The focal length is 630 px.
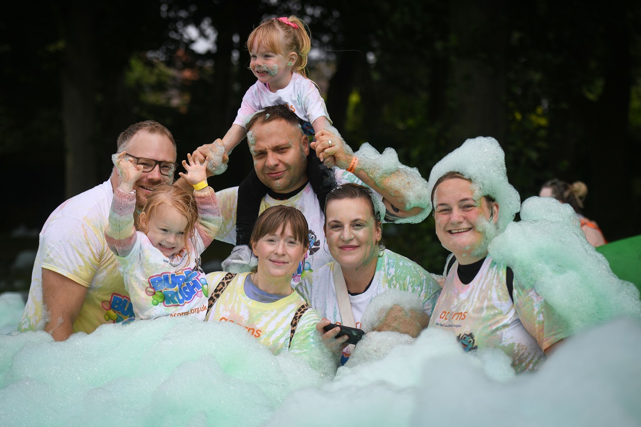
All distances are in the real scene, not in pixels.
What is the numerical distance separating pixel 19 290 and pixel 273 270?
603 centimetres

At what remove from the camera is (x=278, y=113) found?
3.60 m

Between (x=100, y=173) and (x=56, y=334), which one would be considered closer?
(x=56, y=334)

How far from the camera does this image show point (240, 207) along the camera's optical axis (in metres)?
3.77

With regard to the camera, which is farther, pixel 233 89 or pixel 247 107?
pixel 233 89

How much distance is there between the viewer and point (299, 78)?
3721 millimetres

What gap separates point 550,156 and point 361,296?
7.02m

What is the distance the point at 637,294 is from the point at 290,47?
220 cm

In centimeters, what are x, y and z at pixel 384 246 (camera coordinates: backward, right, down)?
(-341, 35, 18)

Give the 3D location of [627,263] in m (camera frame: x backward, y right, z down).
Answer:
(-3.77, 1.83, 0.30)

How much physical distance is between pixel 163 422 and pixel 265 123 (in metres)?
1.71

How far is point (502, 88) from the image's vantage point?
22.3 feet

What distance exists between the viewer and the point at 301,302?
10.3ft

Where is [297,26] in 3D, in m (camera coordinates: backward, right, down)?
(-3.69, -0.14, -1.09)

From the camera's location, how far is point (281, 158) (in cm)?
355

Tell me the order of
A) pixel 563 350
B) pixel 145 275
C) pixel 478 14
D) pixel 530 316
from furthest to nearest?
pixel 478 14, pixel 145 275, pixel 530 316, pixel 563 350

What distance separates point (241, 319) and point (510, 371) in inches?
50.5

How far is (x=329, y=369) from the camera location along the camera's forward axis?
10.0 ft

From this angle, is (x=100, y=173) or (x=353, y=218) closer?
(x=353, y=218)

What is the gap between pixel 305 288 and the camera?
3.42m

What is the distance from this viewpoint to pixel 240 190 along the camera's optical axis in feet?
12.4

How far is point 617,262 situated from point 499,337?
157 centimetres

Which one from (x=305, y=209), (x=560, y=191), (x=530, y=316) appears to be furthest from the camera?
(x=560, y=191)
